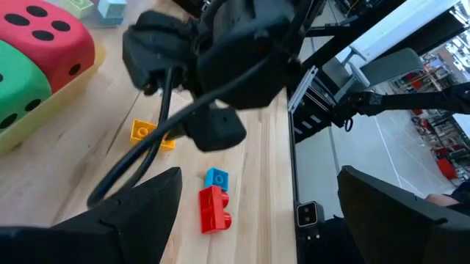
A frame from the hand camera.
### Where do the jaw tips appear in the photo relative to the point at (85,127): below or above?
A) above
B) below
B)

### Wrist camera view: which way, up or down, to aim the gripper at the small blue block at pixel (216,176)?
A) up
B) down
B)

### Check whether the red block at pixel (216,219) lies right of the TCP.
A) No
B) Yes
A)

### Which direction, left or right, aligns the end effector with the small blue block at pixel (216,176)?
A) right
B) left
B)

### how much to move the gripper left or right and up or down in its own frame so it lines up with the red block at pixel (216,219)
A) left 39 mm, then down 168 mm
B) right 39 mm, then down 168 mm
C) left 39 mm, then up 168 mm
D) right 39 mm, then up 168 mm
A)

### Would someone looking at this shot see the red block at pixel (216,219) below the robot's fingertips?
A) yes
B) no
A)

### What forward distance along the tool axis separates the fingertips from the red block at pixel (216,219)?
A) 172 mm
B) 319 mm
A)

